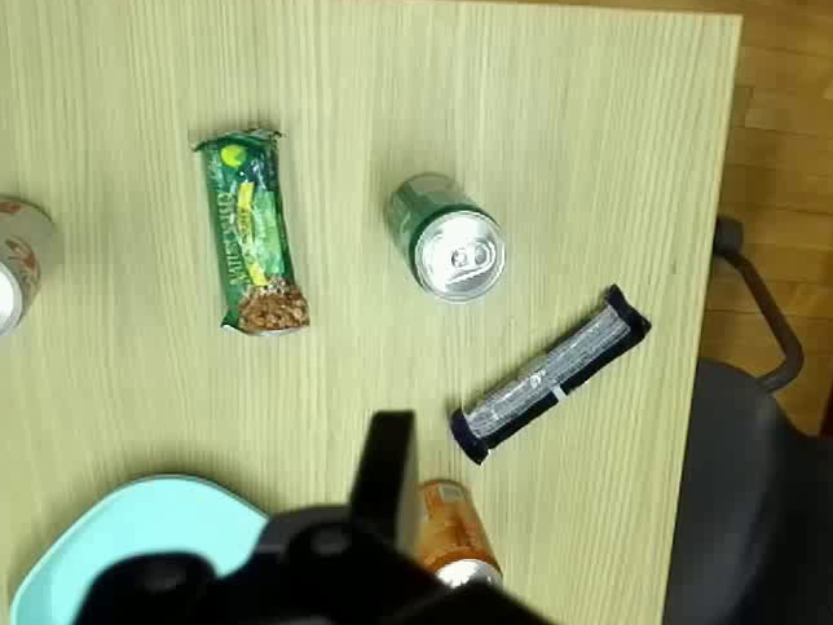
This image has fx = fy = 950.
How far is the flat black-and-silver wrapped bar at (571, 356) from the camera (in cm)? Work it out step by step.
Real span ≈ 15.8 cm
Edges: (461, 446), (633, 307)
Span in the image = √((633 − 461)² + (446 − 307)²) = 221 px
Depth = focal length × real span ÷ span in the image = 950 × 15.8 ÷ 221 = 67.9 cm
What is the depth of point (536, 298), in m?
0.666
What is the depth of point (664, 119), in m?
0.637
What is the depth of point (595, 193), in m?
0.646
